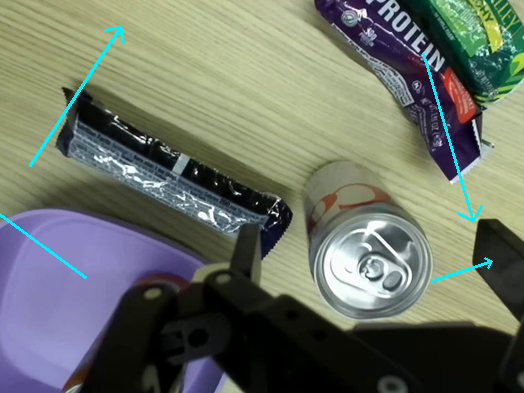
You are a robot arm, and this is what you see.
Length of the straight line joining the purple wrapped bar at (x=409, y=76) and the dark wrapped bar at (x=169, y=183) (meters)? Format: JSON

{"estimate_m": 0.162}

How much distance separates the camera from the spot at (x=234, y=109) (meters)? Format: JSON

{"estimate_m": 0.262}

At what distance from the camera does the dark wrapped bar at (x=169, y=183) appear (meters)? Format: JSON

{"estimate_m": 0.258}

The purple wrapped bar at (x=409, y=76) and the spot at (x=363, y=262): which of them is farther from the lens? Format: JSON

{"estimate": "purple wrapped bar at (x=409, y=76)"}

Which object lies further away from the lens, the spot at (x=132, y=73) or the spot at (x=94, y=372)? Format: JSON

{"estimate": "spot at (x=132, y=73)"}

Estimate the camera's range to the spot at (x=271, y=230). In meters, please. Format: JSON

{"estimate_m": 0.267}

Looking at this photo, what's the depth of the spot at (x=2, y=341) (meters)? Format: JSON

{"estimate_m": 0.320}

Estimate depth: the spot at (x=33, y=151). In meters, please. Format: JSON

{"estimate_m": 0.278}

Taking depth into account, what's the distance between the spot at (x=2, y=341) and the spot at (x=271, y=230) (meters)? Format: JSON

{"estimate_m": 0.226}

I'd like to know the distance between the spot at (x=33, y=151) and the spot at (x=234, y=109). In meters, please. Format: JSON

{"estimate_m": 0.138}

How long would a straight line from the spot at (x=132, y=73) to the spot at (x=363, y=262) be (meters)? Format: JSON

{"estimate_m": 0.186}

